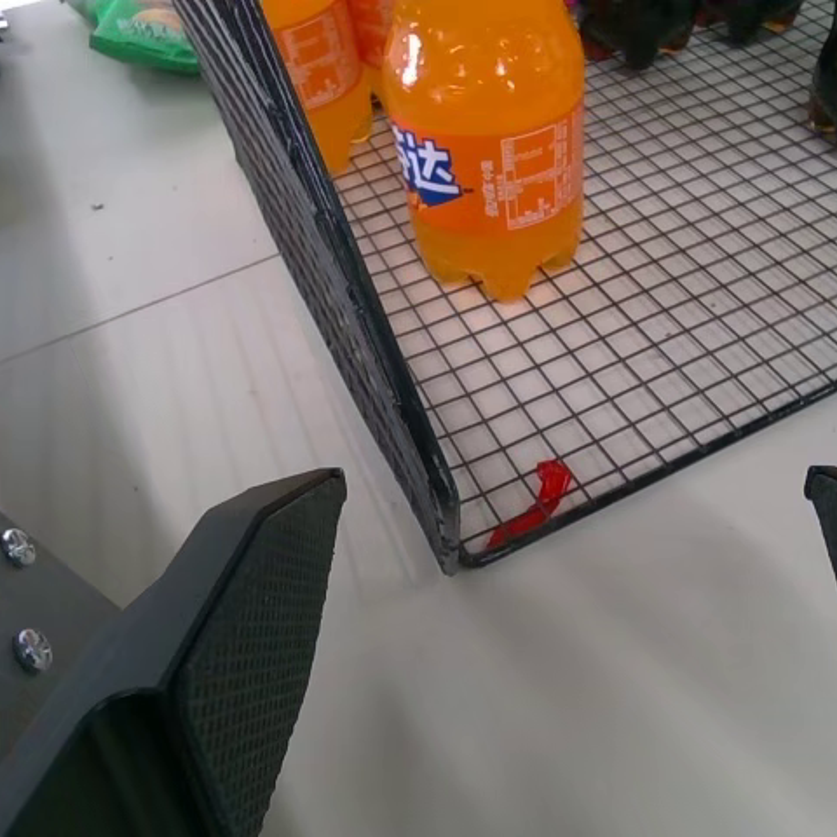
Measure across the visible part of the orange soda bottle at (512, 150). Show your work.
True size ≈ 5.6 cm
Opposite edges: (398, 150), (581, 150)
Size in pixels = 581 − 398 = 183 px
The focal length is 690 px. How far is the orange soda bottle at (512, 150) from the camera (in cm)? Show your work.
Distance from the camera = focal length × true size ÷ size in pixels = 690 × 5.6 ÷ 183 = 21.1 cm
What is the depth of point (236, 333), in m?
0.249
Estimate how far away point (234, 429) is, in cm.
22.1
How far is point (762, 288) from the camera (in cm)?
24.3
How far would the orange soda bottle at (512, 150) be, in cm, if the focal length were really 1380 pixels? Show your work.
Distance from the camera = focal length × true size ÷ size in pixels = 1380 × 5.6 ÷ 183 = 42.2 cm
